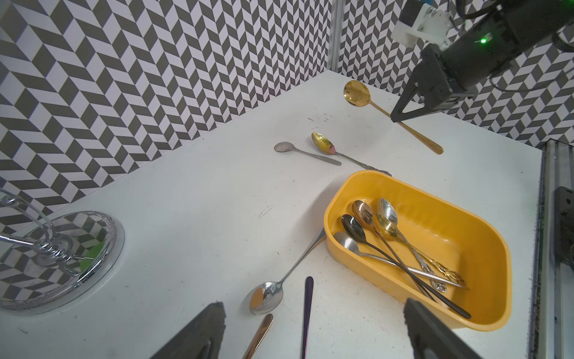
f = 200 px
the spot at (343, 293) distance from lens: 29.7 cm
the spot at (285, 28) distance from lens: 59.3 cm
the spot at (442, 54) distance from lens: 26.0 cm
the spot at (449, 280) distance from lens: 30.6 cm
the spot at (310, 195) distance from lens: 41.0 cm
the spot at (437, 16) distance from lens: 26.1 cm
